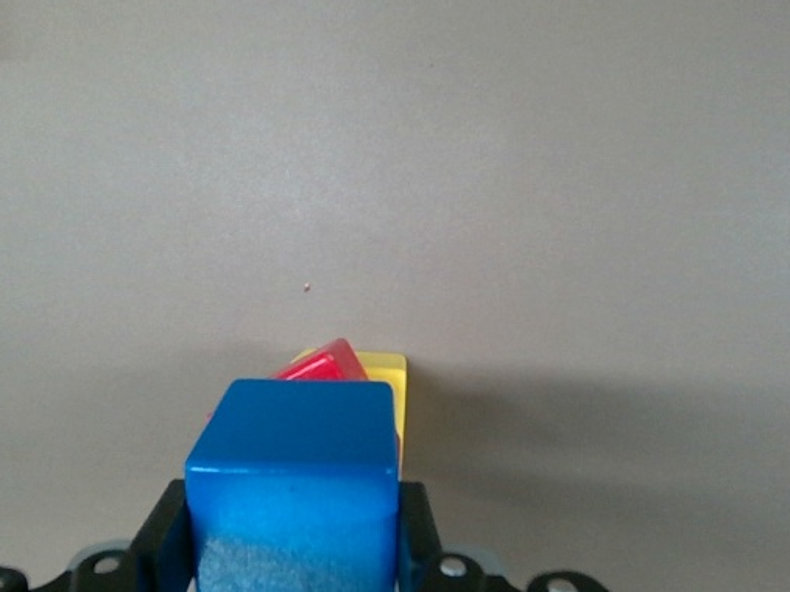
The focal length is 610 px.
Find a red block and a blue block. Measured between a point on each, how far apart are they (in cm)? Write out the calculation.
Red block: pixel (321, 363), depth ≈ 20.2 cm
Blue block: pixel (293, 505), depth ≈ 13.8 cm
Offset across the image ≈ 2.6 cm
Depth offset = 20.2 - 13.8 = 6.4 cm
Distance = √(offset across the image² + depth offset²) = √(2.6² + 6.4²) = 6.9 cm
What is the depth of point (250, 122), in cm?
29.7
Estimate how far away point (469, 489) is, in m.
0.29
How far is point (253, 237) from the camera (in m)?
0.30
